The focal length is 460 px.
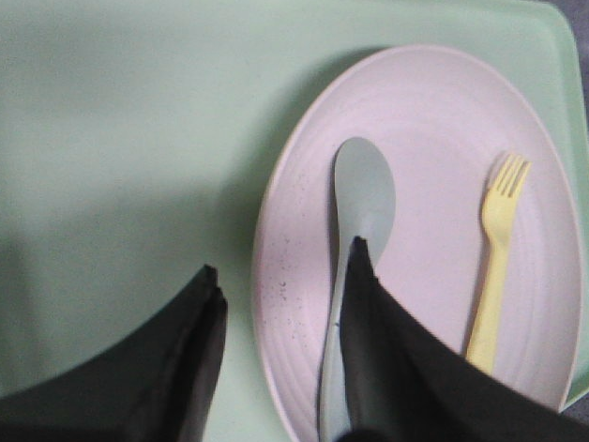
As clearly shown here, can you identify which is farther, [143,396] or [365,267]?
[365,267]

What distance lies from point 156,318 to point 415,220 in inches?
6.93

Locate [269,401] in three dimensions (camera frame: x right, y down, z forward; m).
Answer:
(-0.011, 0.077, 0.201)

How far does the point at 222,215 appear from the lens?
0.619 feet

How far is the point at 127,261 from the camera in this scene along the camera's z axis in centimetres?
17.0

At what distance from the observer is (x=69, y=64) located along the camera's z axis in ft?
0.525

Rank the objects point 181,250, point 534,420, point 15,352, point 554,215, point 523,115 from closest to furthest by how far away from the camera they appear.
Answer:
point 534,420 → point 15,352 → point 181,250 → point 523,115 → point 554,215

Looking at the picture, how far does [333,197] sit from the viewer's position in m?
0.208

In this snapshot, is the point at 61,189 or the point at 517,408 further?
the point at 61,189

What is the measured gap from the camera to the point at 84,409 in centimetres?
6.3

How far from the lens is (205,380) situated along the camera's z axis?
0.350 ft

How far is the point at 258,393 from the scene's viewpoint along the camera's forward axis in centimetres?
19.8

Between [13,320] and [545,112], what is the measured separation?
333 millimetres

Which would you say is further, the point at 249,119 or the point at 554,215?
the point at 554,215

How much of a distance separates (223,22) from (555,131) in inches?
10.05

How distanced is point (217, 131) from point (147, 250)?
0.055m

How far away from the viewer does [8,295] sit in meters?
0.149

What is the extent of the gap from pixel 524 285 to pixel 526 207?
0.050 m

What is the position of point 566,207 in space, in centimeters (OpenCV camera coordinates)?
(16.9, -0.8, 28.7)

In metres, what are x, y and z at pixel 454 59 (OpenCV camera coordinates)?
(0.080, -0.081, 0.229)

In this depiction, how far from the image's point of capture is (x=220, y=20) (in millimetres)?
189

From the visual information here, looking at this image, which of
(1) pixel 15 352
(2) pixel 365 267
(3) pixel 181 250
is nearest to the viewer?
(2) pixel 365 267

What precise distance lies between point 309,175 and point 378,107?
5.4 centimetres
